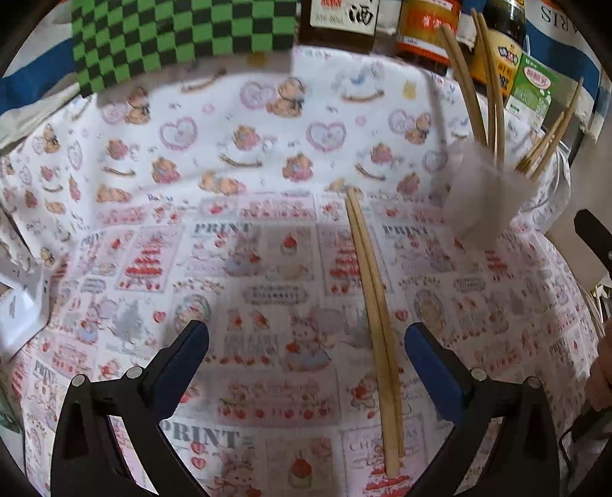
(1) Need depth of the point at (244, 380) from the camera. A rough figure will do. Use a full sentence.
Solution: The distance from the camera to the point at (244, 380) is 12 centimetres.
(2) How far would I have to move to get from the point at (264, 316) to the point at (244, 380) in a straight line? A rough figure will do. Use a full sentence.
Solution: The point at (244, 380) lies at a distance from the point at (264, 316) of about 5 centimetres.
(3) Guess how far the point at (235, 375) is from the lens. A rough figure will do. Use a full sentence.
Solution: Measured from the camera, the point at (235, 375) is 12 centimetres away.
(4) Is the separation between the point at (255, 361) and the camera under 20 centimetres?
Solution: yes
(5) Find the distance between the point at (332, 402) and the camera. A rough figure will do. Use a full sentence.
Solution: The image puts the point at (332, 402) at a depth of 12 centimetres.
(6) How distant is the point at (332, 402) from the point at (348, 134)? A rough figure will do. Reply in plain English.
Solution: Straight-line distance, the point at (348, 134) to the point at (332, 402): 21 centimetres.
